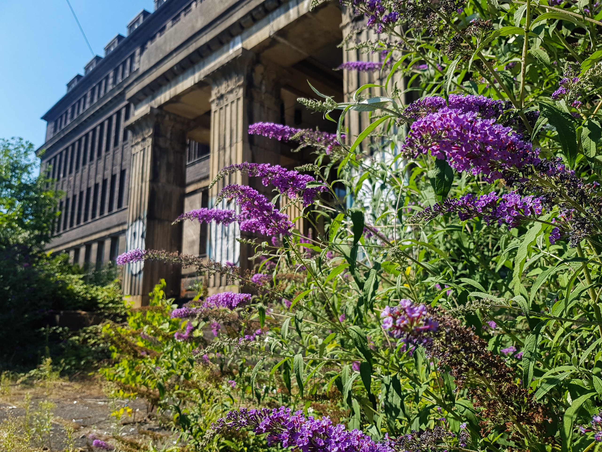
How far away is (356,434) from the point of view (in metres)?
1.28

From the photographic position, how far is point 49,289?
9.17 m

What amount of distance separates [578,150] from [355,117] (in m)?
5.26

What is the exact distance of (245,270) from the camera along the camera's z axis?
2539 mm

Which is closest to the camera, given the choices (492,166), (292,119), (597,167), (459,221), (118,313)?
(492,166)

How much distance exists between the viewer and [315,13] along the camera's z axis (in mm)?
7574

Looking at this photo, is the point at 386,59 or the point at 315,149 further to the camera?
the point at 315,149

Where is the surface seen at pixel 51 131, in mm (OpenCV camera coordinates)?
(-19169, -7269, 35344)

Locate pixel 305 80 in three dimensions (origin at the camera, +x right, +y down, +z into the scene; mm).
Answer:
(110, -3328, 10531)

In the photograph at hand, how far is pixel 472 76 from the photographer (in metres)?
2.74

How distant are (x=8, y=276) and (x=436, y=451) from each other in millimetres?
9304

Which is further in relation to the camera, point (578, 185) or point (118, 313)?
point (118, 313)

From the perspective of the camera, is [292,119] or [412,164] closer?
[412,164]

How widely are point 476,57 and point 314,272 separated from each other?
1106mm

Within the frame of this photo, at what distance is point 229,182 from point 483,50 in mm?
5692

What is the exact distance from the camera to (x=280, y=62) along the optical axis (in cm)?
906

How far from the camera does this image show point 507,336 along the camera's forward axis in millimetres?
2355

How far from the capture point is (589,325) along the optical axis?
1.44 meters

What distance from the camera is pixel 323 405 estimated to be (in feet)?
8.45

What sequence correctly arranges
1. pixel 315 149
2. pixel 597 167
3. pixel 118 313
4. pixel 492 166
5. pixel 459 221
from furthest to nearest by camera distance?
pixel 118 313 → pixel 315 149 → pixel 459 221 → pixel 597 167 → pixel 492 166

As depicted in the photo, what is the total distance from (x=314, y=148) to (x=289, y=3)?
568 cm

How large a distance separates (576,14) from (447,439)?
4.40 ft

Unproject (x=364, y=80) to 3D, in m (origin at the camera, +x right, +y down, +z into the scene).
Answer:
(0.90, -2.05, 6.52)
